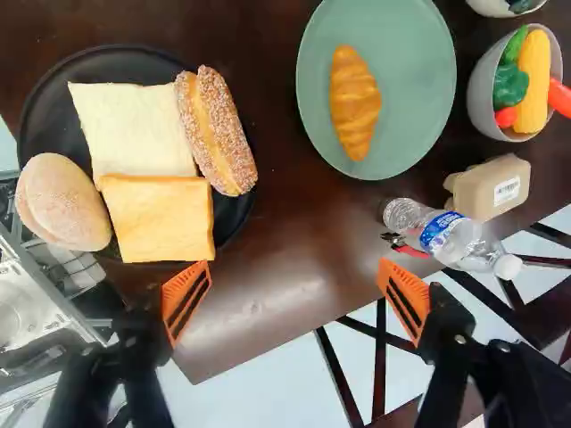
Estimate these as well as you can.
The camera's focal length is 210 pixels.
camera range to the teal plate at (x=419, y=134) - 0.338 m
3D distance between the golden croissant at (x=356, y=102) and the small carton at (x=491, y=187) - 0.267 m
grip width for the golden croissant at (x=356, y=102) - 0.065 m
